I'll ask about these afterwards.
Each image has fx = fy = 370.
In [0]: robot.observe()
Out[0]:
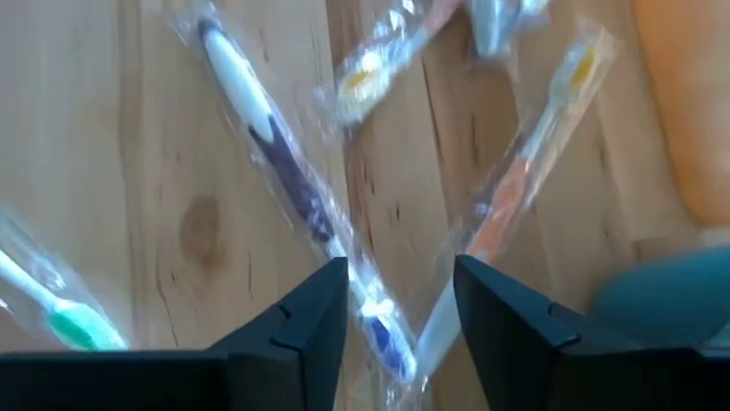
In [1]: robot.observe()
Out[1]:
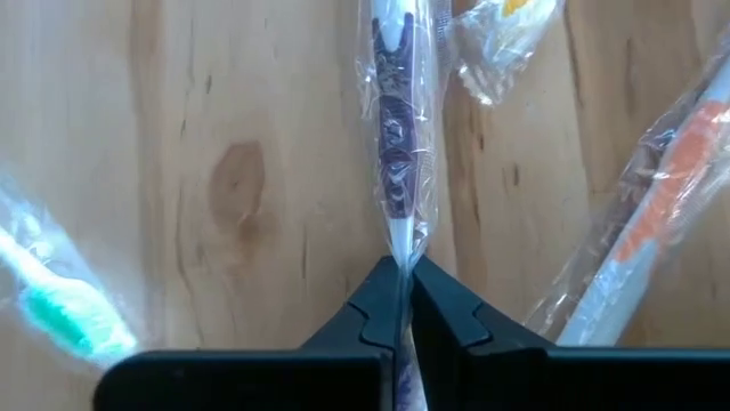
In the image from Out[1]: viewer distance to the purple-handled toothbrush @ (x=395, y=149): 107 mm
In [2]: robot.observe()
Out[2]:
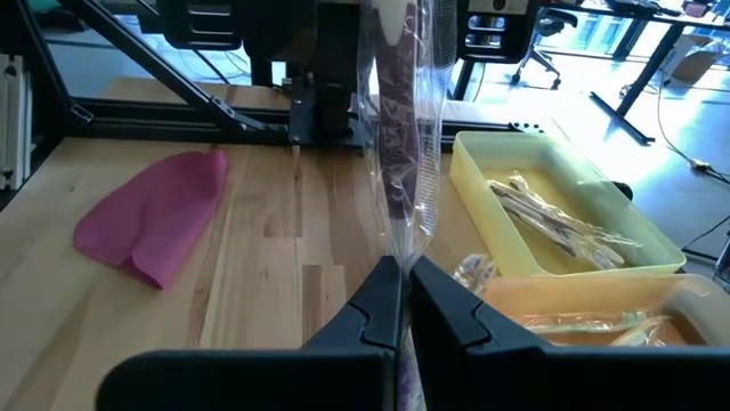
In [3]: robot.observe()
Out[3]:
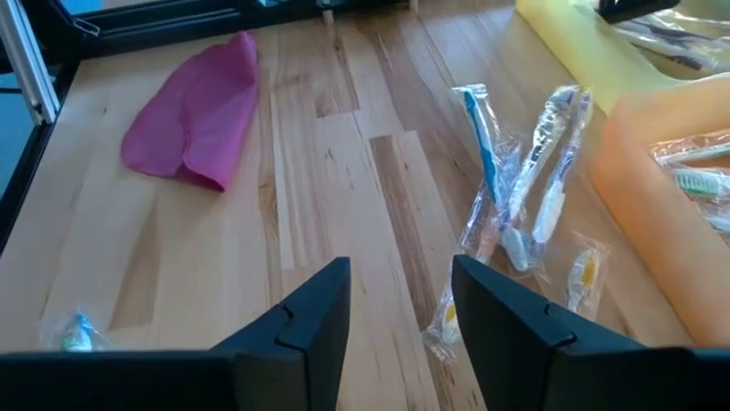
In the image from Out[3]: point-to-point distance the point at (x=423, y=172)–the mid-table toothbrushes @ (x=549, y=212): 103 mm
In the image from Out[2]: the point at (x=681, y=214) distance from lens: 2026 mm
